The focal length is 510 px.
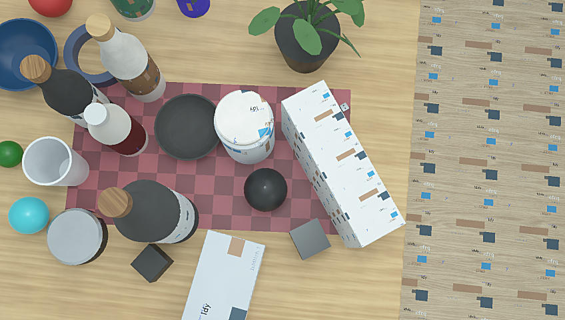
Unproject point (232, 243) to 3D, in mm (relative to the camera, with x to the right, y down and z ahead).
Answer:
(-74, 123, 755)

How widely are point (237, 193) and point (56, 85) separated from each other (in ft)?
1.014

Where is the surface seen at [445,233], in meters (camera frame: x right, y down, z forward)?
(0.469, 0.210, 1.482)

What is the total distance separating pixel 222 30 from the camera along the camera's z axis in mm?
861

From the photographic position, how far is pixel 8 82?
2.713 feet

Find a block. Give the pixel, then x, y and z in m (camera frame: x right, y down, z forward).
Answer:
(309, 239), at (0.040, 0.116, 0.757)

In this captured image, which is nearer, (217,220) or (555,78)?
(217,220)

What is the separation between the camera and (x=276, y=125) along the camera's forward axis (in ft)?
2.734

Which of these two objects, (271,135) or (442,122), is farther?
(442,122)

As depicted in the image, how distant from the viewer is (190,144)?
824 millimetres

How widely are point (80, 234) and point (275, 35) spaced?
0.415 m

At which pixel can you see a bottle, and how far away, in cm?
[62, 88], 66.1 cm

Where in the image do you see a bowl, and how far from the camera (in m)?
[186, 127], 0.829 m

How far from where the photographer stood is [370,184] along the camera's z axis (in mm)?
653

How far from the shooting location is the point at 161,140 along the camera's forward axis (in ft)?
2.658

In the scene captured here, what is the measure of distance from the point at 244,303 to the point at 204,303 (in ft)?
0.189

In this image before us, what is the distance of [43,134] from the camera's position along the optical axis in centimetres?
83.1

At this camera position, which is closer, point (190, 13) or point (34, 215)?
point (34, 215)

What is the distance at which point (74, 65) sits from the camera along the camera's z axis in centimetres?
82.5

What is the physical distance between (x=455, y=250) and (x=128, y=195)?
1.174 meters

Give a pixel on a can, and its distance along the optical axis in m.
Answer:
[76, 237], 0.768 m
